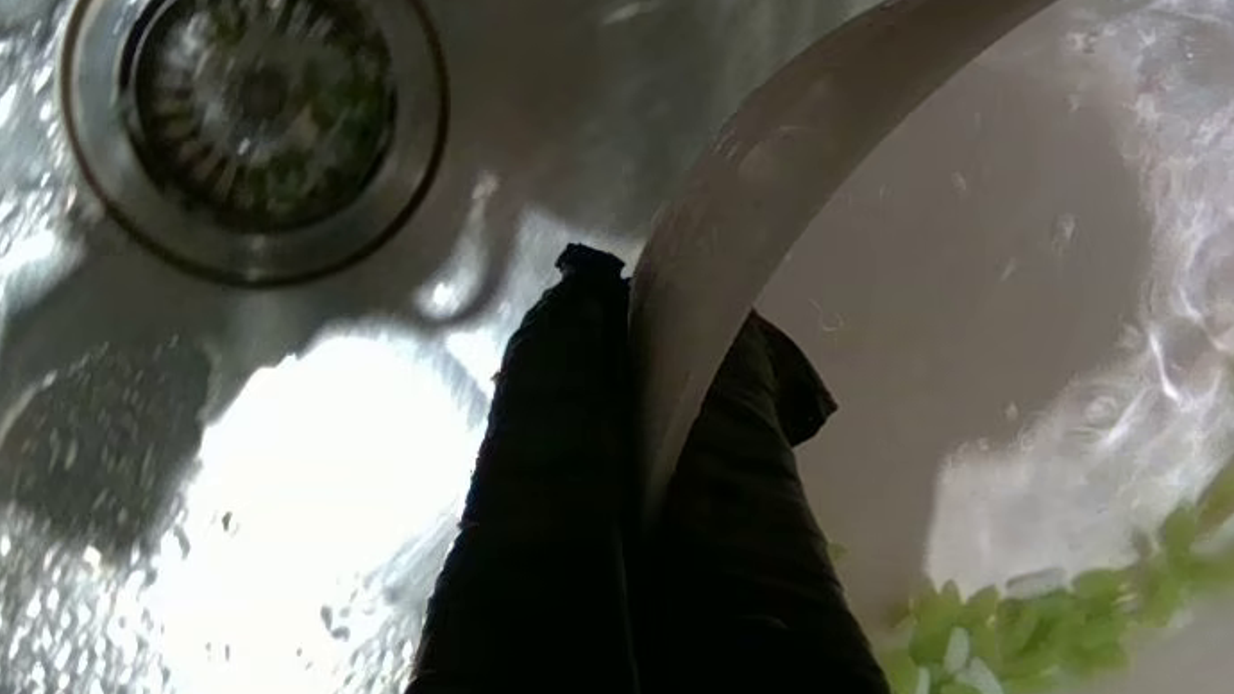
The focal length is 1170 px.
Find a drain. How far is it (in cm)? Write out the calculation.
Pixel: (249, 47)
Edge pixels: (63, 95), (440, 95)
Span in pixels = 440 - 63 = 377 px
True span ≈ 11.6 cm
Distance = focal length * true span / span in pixels = 1170 * 11.6 / 377 = 36.0 cm
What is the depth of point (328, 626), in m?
0.414
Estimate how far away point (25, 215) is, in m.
0.362
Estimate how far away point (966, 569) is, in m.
0.172
